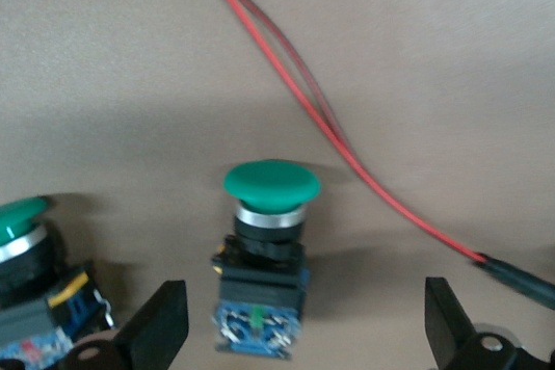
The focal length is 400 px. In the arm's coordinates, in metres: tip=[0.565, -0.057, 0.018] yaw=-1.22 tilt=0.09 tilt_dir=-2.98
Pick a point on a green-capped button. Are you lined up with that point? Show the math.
Green-capped button: at (264, 260)
Going straight down, the gripper lands at: (310, 277)
Offset right in the image ≈ -0.018 m
Offset up in the image ≈ 0.013 m
Image right, in the arm's axes = (cos(yaw), sin(yaw)) = (cos(-1.22), sin(-1.22)) = (0.344, -0.939)
Image up, in the arm's axes = (-sin(yaw), cos(yaw)) = (0.939, 0.344)
Move = offset right * image right + offset up * image up = -0.018 * (0.344, -0.939) + 0.013 * (0.939, 0.344) = (0.006, 0.021) m
Target = tip + move = (0.565, -0.057) + (0.006, 0.021) = (0.571, -0.036) m
Length of the move = sqrt(0.006^2 + 0.021^2) = 0.022 m
Lined up (within 0.02 m)? 0.022 >= 0.02, so no
